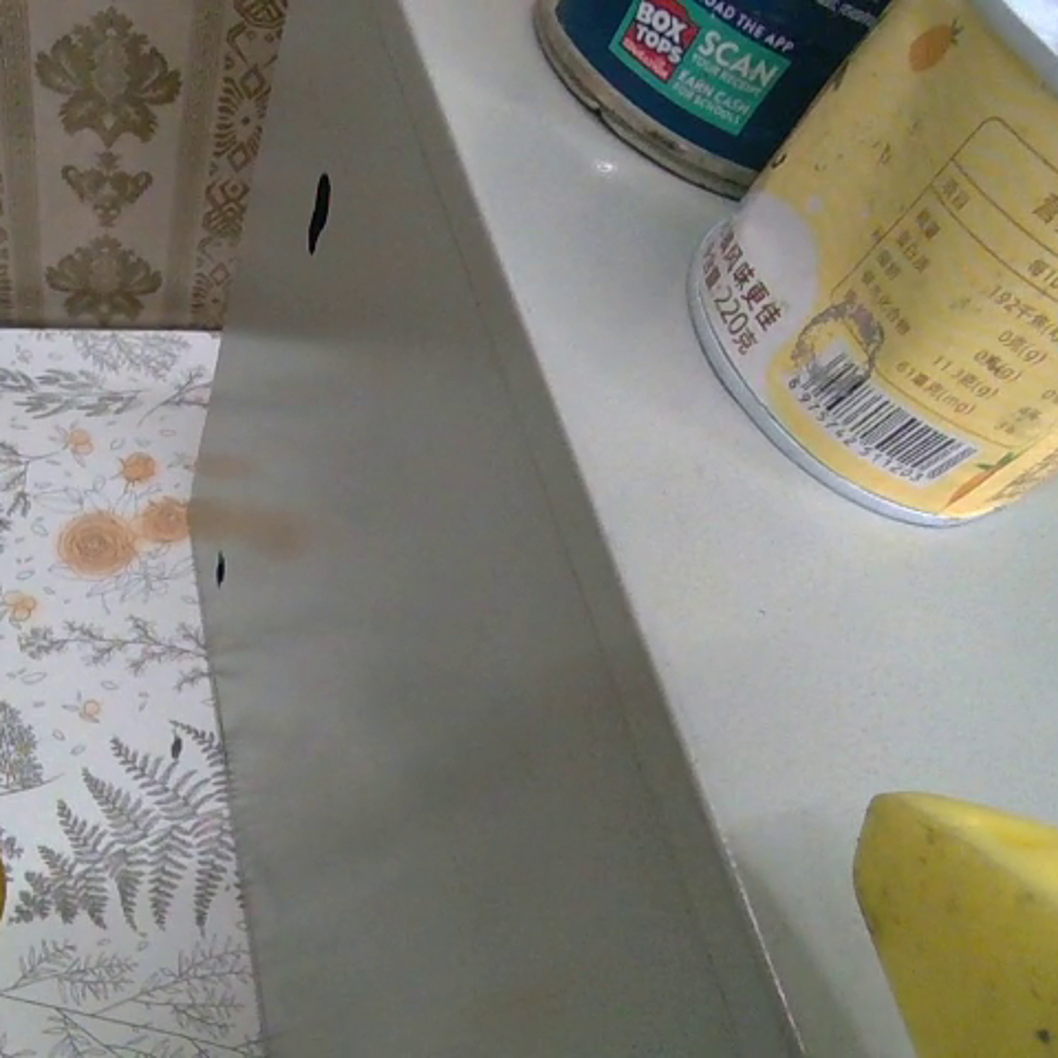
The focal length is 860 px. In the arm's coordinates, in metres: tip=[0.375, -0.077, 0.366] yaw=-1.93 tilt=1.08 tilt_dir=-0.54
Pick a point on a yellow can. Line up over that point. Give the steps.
Yellow can: at (900, 296)
Where the gripper would land: (175, 1045)
Offset right in the image: about 0.062 m
Offset up in the image: about 0.071 m
Image right, in the arm's axes = (cos(yaw), sin(yaw)) = (cos(-1.93), sin(-1.93)) = (-0.352, -0.936)
Image up, in the arm's axes = (-sin(yaw), cos(yaw)) = (0.936, -0.352)
Move = offset right * image right + offset up * image up = 0.062 * (-0.352, -0.936) + 0.071 * (0.936, -0.352) = (0.045, -0.083) m
New position = tip + move = (0.375, -0.077) + (0.045, -0.083) = (0.420, -0.160) m
Distance to move = sqrt(0.045^2 + (-0.083)^2) = 0.094 m
Lined up before the move (within 0.02 m)? 0.094 >= 0.02, so no
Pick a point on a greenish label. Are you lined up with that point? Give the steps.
Greenish label: at (699, 60)
Where the gripper would land: (175, 1045)
Offset right in the image: about 0.048 m
Offset up in the image: about 0.138 m
Image right, in the arm's axes = (cos(yaw), sin(yaw)) = (cos(-1.93), sin(-1.93)) = (-0.352, -0.936)
Image up, in the arm's axes = (-sin(yaw), cos(yaw)) = (0.936, -0.352)
Move = offset right * image right + offset up * image up = 0.048 * (-0.352, -0.936) + 0.138 * (0.936, -0.352) = (0.112, -0.094) m
New position = tip + move = (0.375, -0.077) + (0.112, -0.094) = (0.487, -0.171) m
Distance to move = sqrt(0.112^2 + (-0.094)^2) = 0.146 m
Lined up (within 0.02 m)? 0.146 >= 0.02, so no
